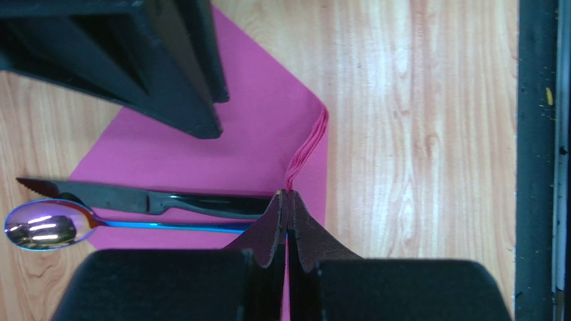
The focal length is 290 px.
The point at column 267, row 37 lies at roughly 7.9 inches from the camera.
The photo places the point at column 213, row 217 at a depth of 8.5 inches.
From where the picture was taken, the black-handled knife at column 147, row 199 is about 8.5 inches away.
The purple-tinted spoon at column 43, row 224 has a depth from the camera of 7.9 inches.
The estimated depth of the point at column 546, row 196 from the camera is 8.4 inches.
Measured point to point, the purple-tinted spoon at column 43, row 224 and the point at column 274, row 65 are 7.7 inches apart.
The distance of the point at column 66, row 84 from the napkin at column 268, row 127 is about 4.7 inches.
